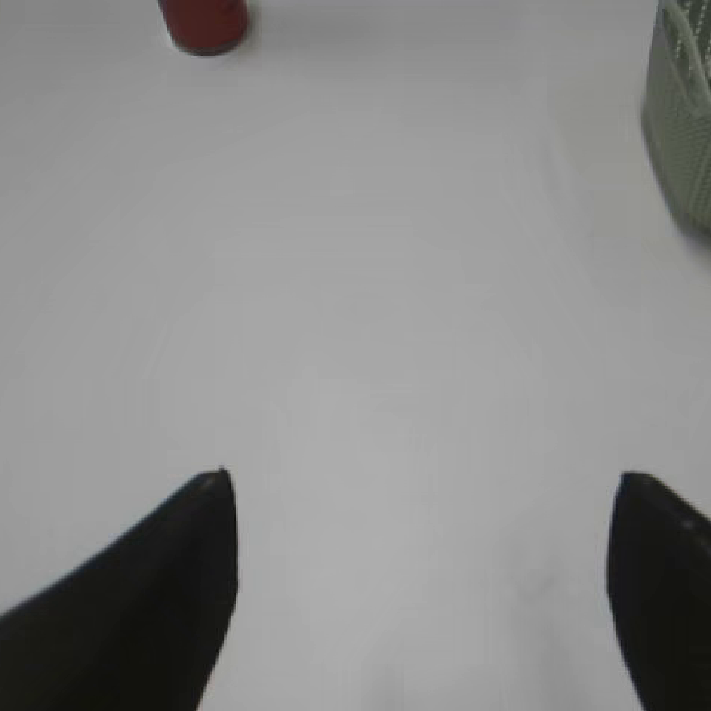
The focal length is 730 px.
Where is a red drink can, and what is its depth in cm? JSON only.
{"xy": [205, 25], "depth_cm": 45.8}
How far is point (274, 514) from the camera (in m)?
0.322
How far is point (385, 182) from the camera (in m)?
0.414
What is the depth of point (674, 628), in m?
0.093
